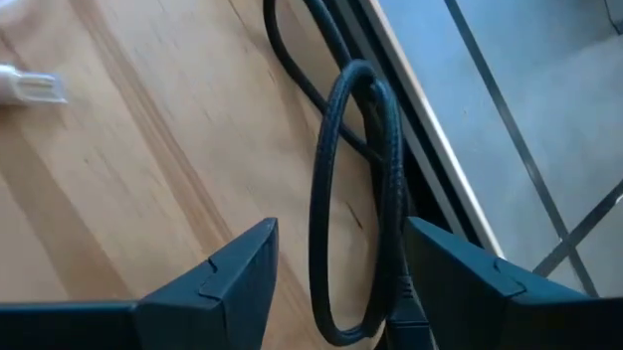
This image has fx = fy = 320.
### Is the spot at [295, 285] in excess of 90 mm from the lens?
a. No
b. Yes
b.

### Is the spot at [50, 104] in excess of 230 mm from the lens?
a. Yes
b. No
b.

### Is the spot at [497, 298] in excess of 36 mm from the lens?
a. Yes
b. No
a.

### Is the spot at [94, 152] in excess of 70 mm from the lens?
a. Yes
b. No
a.

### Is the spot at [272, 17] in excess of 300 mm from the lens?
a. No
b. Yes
a.

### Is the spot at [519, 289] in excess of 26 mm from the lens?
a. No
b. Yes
b.

